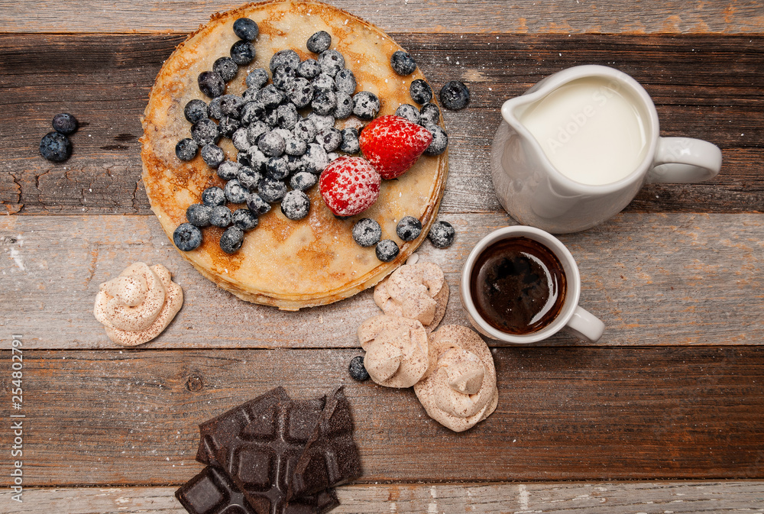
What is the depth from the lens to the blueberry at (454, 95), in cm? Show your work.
Opposite edges: (439, 95), (469, 95)
Actual span across the line of sight: about 2.1 cm
Span in pixels = 469 - 439 = 30 px
Focal length: about 970 px
Depth = focal length * actual span / span in pixels = 970 * 2.1 / 30 = 67.9 cm
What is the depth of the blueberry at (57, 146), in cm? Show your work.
Opposite edges: (39, 146), (71, 146)
Actual span across the line of sight: about 2.2 cm
Span in pixels = 71 - 39 = 32 px
Depth = focal length * actual span / span in pixels = 970 * 2.2 / 32 = 66.7 cm
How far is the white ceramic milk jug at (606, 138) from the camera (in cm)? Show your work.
Opposite edges: (511, 216), (703, 140)
Actual span across the line of sight: about 12.4 cm
Span in pixels = sqrt((703 - 511)^2 + (216 - 140)^2) = 206 px
Depth = focal length * actual span / span in pixels = 970 * 12.4 / 206 = 58.4 cm
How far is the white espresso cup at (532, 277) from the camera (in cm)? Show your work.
Opposite edges: (471, 324), (604, 324)
Actual span across the line of sight: about 8.3 cm
Span in pixels = 604 - 471 = 133 px
Depth = focal length * actual span / span in pixels = 970 * 8.3 / 133 = 60.5 cm
